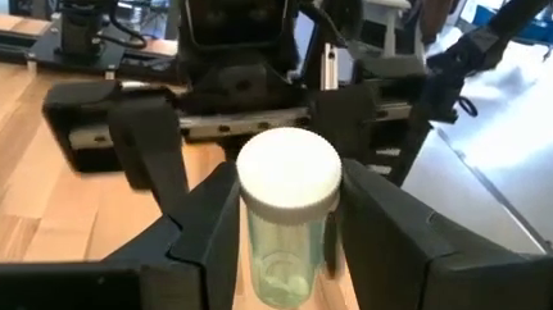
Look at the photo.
**Would a 1.2 centimetres slot accommodate the white cap seen at (x=289, y=163) widthwise? (Y/N)**
N.

